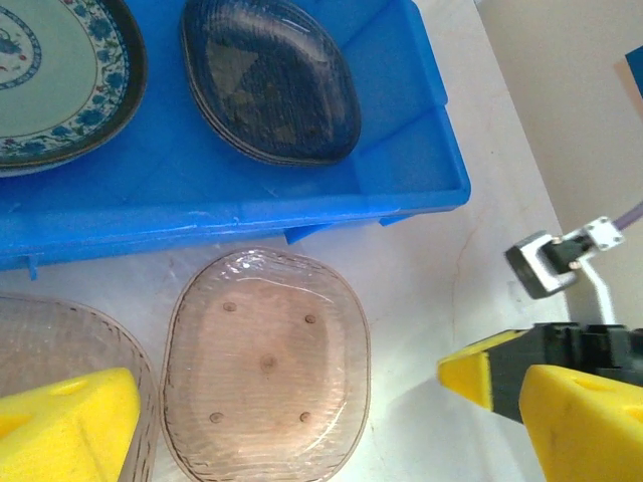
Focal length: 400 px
With respect to the teal-patterned plate at (50,81), is the blue plastic bin at (402,121) on the right or the left as seen in the photo?
Right

Toward which side of the frame must the teal-patterned plate at (50,81) be moved to get to the translucent plate at (266,363)? Say left or right.
Right

down or up in the image to bring the gripper closer to the blue plastic bin at (402,121)?
Up

Take the translucent plate at (266,363) as the reference point: in the frame, is the blue plastic bin at (402,121) up or down from it?
Up

Based on this camera view, which vertical direction (down or up) decreases the gripper's distance from the teal-patterned plate at (50,81)?
Up

